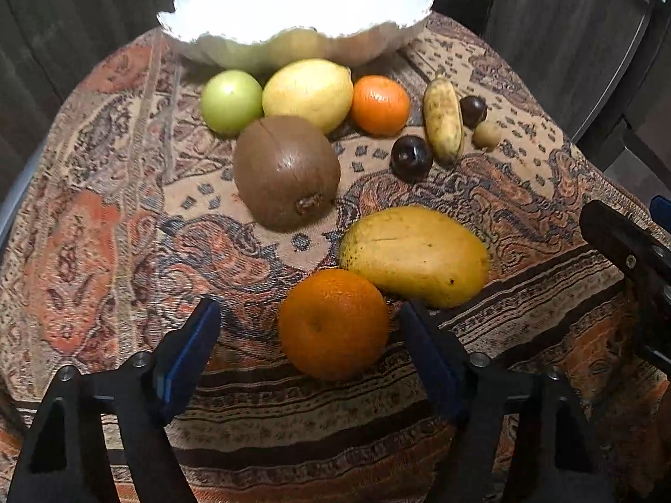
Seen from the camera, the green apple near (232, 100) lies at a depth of 0.17 m.
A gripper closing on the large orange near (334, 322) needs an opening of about 0.05 m.
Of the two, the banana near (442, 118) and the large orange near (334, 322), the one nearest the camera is the large orange.
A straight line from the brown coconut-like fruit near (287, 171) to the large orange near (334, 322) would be 0.07 m long.
